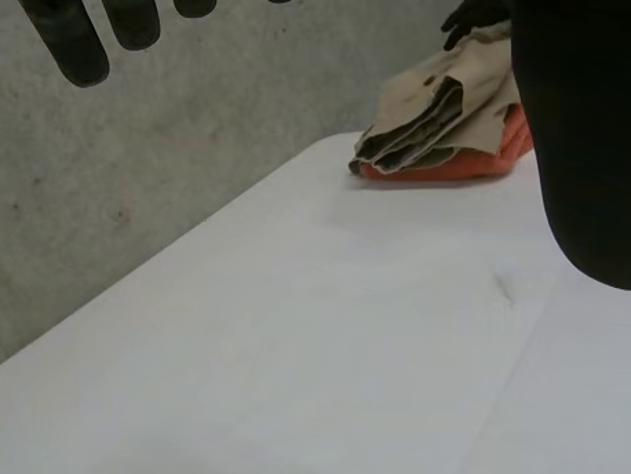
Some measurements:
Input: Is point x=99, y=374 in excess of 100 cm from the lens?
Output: no
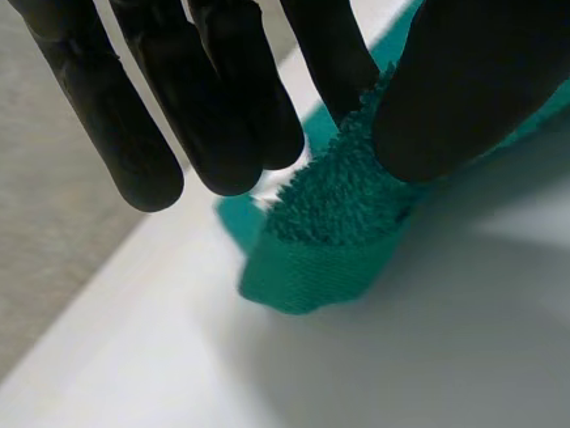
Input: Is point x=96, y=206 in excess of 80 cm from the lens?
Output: no
